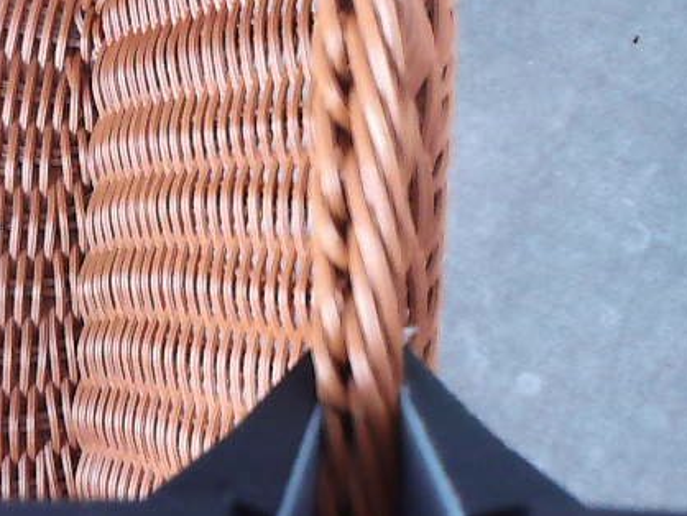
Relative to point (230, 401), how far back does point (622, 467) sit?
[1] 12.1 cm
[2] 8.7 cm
[1] 12.1 cm

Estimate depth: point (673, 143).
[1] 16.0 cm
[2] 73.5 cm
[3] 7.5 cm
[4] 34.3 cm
[4] 34.3 cm

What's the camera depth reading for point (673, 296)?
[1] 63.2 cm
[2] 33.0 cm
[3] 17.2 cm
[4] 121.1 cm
[2] 33.0 cm

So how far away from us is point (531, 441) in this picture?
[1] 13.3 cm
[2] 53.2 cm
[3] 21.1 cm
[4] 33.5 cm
[4] 33.5 cm

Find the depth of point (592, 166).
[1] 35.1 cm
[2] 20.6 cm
[1] 35.1 cm

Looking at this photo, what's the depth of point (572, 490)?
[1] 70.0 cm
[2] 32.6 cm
[2] 32.6 cm

